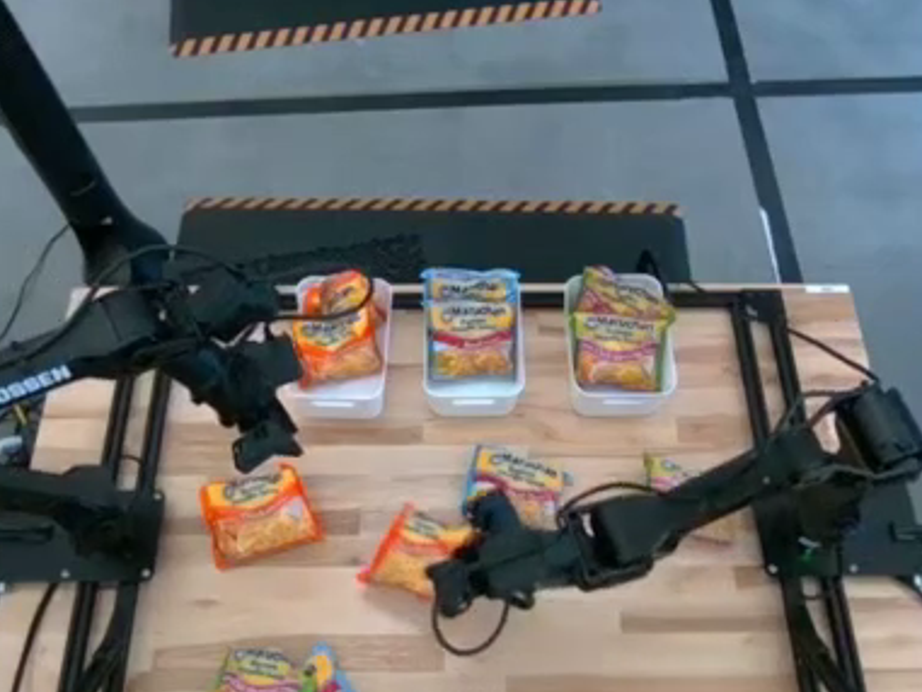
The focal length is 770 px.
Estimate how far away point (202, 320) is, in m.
0.752
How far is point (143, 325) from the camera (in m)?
0.697
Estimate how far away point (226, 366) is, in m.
0.797
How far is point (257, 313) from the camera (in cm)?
75.9
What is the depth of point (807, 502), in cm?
89.6
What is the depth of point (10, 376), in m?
0.667
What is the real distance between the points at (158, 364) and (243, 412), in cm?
12.2
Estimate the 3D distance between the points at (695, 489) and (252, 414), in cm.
45.6
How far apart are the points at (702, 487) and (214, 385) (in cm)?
49.2
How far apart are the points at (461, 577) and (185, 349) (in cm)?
35.2
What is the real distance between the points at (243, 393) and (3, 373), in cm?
22.5
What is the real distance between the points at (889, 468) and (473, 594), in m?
0.406
